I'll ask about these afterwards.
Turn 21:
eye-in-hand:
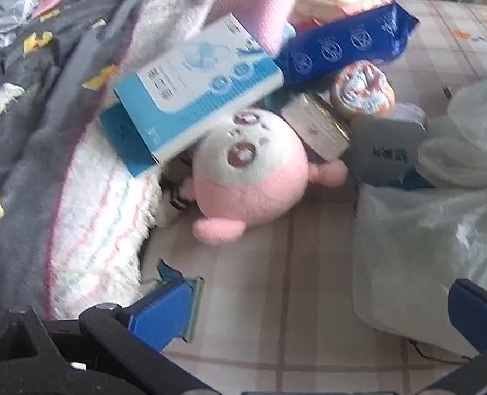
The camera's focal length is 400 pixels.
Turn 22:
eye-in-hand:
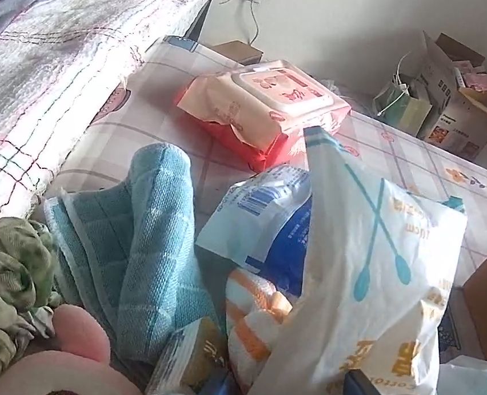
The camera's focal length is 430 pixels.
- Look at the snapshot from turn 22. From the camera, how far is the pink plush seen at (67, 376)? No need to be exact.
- 6 in
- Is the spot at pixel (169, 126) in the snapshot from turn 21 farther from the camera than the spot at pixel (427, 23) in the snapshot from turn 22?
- No
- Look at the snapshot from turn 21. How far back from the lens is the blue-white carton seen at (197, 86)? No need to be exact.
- 11 in
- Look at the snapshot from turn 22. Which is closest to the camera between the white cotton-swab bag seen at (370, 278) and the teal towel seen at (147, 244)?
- The white cotton-swab bag
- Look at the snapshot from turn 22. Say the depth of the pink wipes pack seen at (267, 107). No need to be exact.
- 15 in
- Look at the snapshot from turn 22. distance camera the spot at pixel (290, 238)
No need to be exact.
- 10 in
